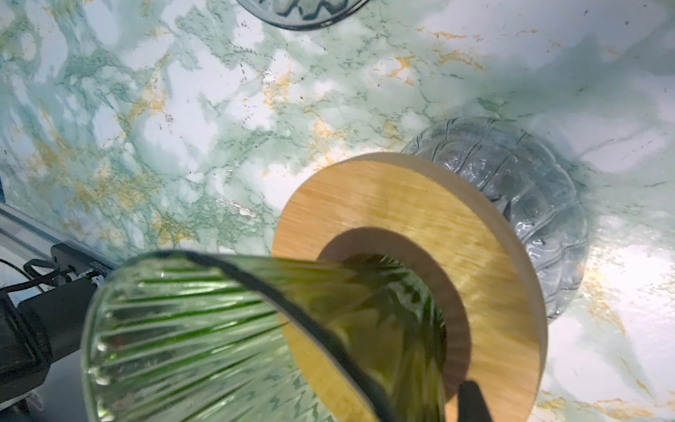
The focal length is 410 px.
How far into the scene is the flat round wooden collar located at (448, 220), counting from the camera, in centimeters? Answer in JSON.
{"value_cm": 11.0}
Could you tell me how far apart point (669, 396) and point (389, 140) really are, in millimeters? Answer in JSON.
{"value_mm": 192}
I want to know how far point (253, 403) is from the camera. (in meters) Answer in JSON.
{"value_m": 0.140}
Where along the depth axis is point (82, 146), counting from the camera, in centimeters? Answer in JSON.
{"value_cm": 47.9}
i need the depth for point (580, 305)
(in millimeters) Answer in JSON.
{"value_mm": 196}
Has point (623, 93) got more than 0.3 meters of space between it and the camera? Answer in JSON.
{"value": false}
